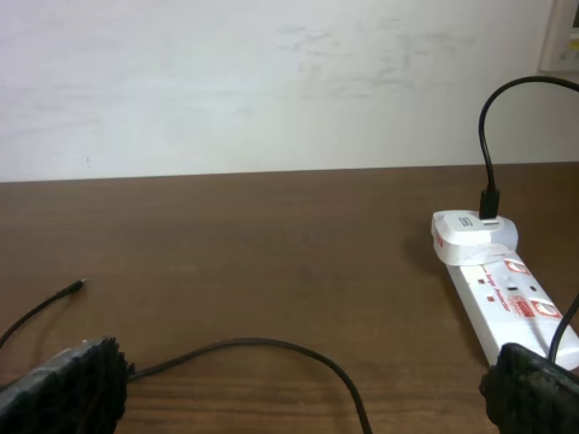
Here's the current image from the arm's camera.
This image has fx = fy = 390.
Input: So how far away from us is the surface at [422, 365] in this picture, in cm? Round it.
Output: 29 cm
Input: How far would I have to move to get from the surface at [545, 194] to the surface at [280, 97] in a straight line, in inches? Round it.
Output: 16 in
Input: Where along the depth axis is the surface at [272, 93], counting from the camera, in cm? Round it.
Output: 57 cm
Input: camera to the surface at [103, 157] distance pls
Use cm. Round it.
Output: 64 cm
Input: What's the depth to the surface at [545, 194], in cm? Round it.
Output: 51 cm
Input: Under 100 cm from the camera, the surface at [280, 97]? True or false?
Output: True
